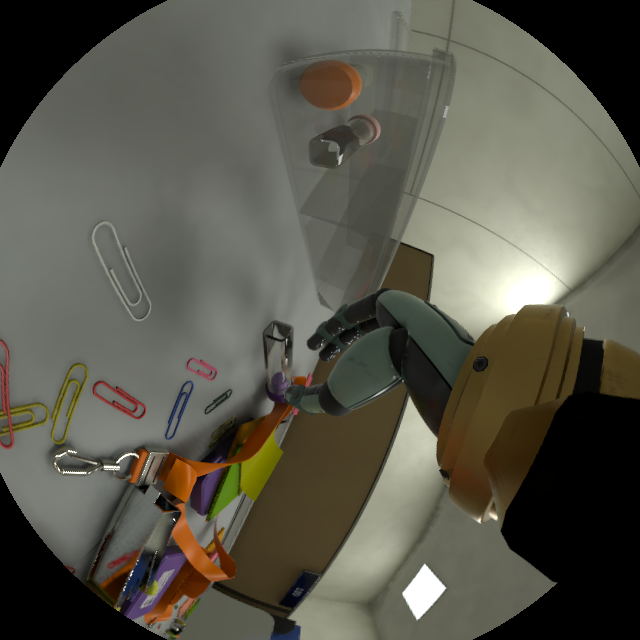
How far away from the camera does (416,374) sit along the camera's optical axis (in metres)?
0.061

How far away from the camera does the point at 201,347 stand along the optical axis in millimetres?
85

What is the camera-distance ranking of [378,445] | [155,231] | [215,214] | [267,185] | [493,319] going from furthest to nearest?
[493,319]
[378,445]
[267,185]
[215,214]
[155,231]

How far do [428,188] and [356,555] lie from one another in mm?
3804

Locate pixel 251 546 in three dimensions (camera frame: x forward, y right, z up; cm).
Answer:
(33.5, -19.4, -64.1)

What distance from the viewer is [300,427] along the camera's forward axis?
0.506 metres

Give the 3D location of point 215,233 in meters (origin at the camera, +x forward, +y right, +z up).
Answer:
(0.069, -0.039, 0.032)

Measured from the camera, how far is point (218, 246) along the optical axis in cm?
7.3

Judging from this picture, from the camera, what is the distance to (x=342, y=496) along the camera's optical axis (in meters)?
0.421

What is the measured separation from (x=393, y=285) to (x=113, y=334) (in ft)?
2.403

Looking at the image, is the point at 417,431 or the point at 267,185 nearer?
the point at 267,185

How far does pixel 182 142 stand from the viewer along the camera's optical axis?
36 millimetres

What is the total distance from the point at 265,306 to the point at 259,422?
0.317ft

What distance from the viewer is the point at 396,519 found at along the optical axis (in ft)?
5.442

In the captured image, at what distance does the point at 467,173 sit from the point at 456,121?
1.156 ft

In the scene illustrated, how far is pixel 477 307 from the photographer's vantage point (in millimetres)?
1833

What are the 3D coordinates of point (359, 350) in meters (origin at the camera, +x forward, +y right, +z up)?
(0.081, 0.015, -0.012)

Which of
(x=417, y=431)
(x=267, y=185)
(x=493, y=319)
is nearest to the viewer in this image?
(x=267, y=185)

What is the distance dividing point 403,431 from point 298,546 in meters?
2.224

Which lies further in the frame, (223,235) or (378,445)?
(378,445)

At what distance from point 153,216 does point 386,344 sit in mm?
86

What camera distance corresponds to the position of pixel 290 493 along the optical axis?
1.392 ft

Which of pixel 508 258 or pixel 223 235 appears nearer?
pixel 223 235
